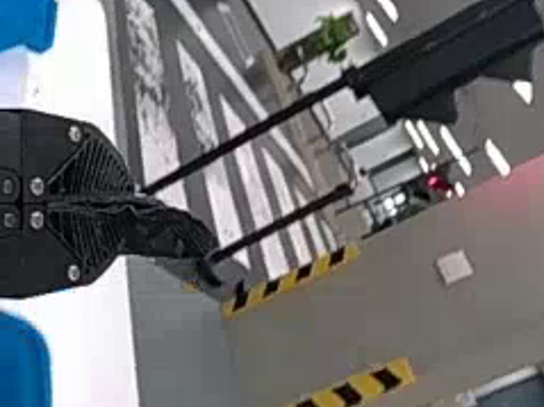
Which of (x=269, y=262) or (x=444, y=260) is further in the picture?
(x=269, y=262)

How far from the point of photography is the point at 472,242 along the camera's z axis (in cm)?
219.8

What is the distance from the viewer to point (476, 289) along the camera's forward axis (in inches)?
82.19

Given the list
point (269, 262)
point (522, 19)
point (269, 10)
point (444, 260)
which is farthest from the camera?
point (269, 10)

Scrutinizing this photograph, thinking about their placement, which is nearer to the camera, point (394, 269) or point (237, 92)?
point (394, 269)

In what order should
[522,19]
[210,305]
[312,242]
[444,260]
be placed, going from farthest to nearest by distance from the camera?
[312,242]
[210,305]
[444,260]
[522,19]

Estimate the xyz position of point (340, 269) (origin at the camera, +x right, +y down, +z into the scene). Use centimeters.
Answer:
(33.7, 32.4, 242.3)

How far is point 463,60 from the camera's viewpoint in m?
1.925

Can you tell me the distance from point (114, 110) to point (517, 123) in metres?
4.417

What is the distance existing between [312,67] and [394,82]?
684.5 cm

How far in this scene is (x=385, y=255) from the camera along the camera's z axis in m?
2.351

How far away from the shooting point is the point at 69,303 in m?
0.463

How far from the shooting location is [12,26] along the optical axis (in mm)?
454

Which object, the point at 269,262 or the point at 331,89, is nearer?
the point at 331,89

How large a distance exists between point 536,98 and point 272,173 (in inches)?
108.36

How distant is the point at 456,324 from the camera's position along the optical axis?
6.767ft

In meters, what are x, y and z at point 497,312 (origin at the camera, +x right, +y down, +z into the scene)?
(0.934, 0.453, 2.010)

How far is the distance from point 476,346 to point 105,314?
1.855m

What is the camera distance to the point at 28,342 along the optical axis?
0.989 feet

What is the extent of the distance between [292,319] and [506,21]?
1.607m

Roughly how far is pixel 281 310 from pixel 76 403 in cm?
209.3

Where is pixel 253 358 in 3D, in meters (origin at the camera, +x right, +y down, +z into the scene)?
(-0.086, 0.750, 2.401)

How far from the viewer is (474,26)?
192.1 cm
